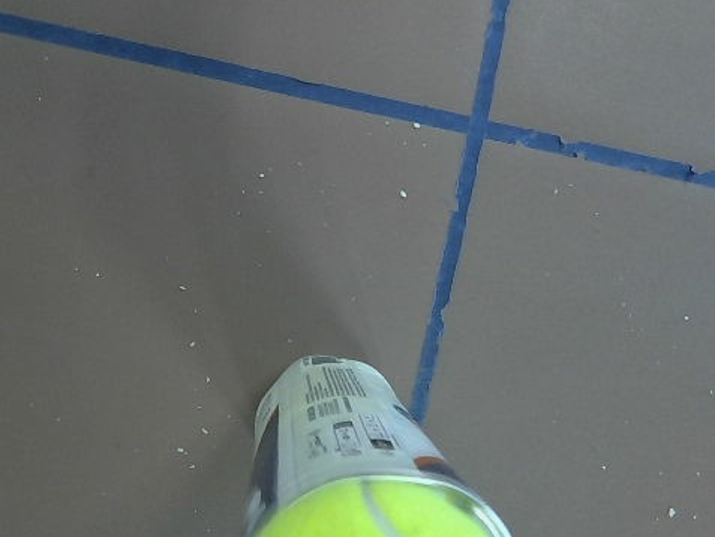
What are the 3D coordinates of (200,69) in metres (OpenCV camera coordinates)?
(-0.083, -0.105, 0.369)

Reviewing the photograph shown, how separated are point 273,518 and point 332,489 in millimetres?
20

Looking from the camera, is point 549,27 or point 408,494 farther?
point 549,27

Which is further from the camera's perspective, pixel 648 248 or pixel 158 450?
pixel 648 248

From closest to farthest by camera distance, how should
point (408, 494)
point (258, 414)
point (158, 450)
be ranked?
point (408, 494)
point (258, 414)
point (158, 450)

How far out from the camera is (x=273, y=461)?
0.23 meters

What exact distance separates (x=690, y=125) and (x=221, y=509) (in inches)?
13.42

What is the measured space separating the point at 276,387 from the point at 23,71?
8.31 inches

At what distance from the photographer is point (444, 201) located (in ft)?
1.27

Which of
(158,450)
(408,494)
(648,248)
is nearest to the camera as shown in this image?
(408,494)

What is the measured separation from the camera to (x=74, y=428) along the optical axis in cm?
37.2

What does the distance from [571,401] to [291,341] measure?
0.540 feet

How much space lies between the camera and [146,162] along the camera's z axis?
1.210 feet

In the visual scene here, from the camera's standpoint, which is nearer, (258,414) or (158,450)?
(258,414)

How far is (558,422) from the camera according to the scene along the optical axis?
402mm

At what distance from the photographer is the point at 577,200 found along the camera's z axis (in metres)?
0.40

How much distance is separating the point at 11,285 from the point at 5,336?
0.03 metres

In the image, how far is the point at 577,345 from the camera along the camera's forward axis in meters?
0.40

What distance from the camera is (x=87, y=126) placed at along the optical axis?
0.36m

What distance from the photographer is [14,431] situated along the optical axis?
0.37 meters

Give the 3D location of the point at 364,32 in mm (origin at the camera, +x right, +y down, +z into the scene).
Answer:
(4, -127, 378)

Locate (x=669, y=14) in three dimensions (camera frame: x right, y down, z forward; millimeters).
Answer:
(174, -142, 396)

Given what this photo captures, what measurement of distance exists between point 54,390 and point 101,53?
181mm
